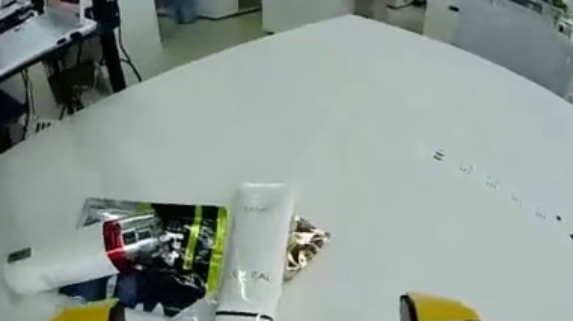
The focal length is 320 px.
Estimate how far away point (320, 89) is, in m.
0.506
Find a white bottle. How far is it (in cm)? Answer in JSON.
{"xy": [261, 211], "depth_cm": 28.6}
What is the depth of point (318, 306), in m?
0.229
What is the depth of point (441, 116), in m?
0.444
